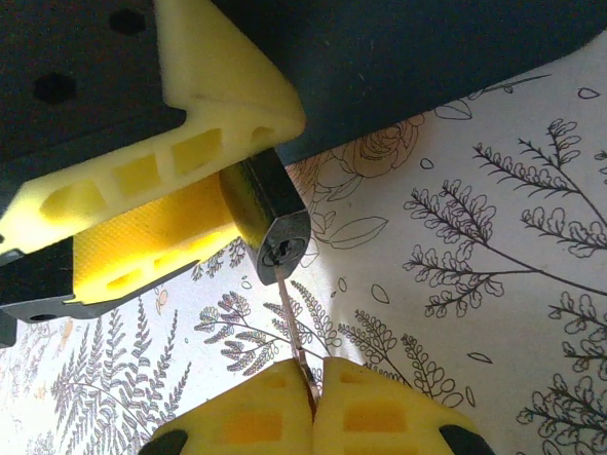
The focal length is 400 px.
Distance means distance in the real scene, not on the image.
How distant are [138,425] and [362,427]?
13.3cm

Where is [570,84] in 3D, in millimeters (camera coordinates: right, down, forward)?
(59, -32, 87)

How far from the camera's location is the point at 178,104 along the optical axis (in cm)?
6.3

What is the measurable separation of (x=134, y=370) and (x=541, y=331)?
6.72 inches

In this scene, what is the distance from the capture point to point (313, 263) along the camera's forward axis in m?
0.125

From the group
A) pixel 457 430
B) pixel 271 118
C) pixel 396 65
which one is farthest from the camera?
pixel 396 65

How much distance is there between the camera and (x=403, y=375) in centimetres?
9.3

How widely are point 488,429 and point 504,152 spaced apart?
6.0cm

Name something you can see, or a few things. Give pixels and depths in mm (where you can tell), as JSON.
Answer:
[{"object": "key", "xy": [292, 325]}, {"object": "fern-patterned table", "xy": [509, 242], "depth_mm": 85}, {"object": "padlock", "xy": [268, 219], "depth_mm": 80}]

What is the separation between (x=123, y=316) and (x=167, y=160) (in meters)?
0.167

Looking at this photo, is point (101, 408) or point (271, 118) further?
point (101, 408)

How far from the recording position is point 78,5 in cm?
6.4

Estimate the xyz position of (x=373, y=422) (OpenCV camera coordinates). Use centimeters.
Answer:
(1.3, 3.5, 7.1)

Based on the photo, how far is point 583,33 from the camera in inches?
3.41

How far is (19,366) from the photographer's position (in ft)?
1.049

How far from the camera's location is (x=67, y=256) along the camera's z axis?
0.091 meters

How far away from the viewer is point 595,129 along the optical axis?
8.1cm

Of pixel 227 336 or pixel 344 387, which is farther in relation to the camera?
pixel 227 336
